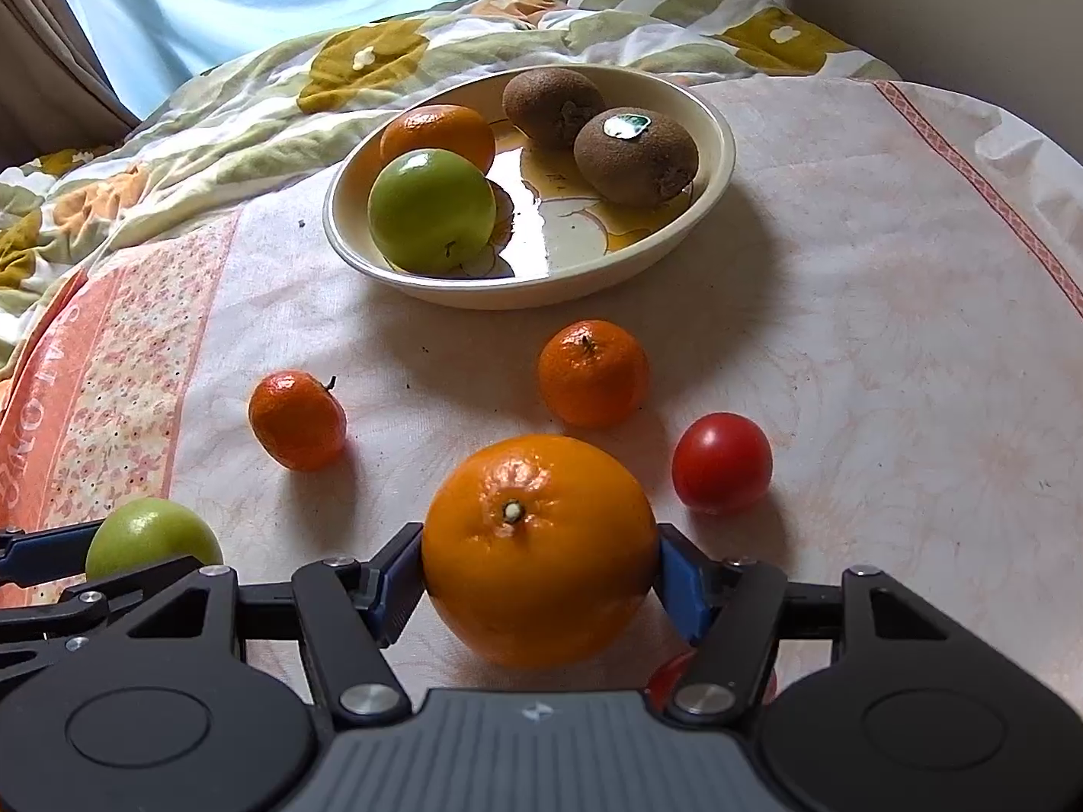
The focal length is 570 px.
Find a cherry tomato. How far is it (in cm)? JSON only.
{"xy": [723, 455], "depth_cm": 15.8}
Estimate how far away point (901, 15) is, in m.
0.69
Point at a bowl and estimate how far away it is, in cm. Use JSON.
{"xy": [558, 246], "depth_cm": 24.9}
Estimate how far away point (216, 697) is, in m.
0.05
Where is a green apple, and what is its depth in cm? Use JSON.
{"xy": [431, 208], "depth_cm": 22.0}
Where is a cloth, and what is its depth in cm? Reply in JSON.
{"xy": [261, 122], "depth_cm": 81.7}
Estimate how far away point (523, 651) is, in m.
0.11
